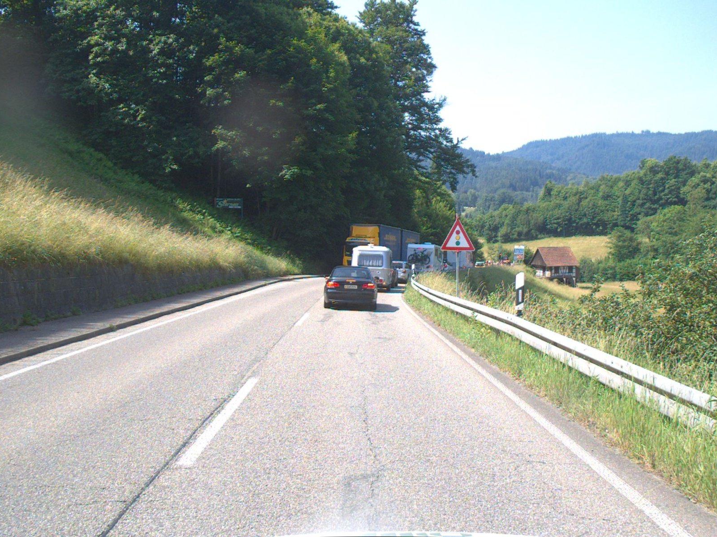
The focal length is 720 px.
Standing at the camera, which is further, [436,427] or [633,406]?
[436,427]

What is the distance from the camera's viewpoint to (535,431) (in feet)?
21.8

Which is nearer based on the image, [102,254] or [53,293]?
[53,293]

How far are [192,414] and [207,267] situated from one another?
2582cm

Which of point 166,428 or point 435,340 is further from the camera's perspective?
point 435,340

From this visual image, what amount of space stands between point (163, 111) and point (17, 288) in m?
48.5

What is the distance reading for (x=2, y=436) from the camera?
634 centimetres

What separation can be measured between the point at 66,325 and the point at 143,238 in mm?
8038

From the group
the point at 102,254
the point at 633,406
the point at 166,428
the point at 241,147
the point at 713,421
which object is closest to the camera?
the point at 713,421

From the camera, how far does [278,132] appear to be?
171 ft

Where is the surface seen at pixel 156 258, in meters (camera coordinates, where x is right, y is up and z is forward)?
(-6.83, 0.33, 24.64)

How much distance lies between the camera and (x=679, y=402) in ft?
19.5

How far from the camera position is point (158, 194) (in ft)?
169

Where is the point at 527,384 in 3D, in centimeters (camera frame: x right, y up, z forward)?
(214, -140, 913)

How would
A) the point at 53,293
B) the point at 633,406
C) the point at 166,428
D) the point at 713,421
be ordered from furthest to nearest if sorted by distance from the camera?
the point at 53,293 → the point at 166,428 → the point at 633,406 → the point at 713,421

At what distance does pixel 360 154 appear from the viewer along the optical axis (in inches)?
2446

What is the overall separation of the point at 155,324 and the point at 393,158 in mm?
49965

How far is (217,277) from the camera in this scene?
1363 inches

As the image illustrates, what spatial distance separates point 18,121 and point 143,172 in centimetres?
882

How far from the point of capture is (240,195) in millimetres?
59573

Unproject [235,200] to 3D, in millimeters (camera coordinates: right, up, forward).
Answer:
(-9603, 5124, 56972)

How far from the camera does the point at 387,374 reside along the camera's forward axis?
32.8 ft

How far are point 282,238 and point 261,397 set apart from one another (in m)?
52.7
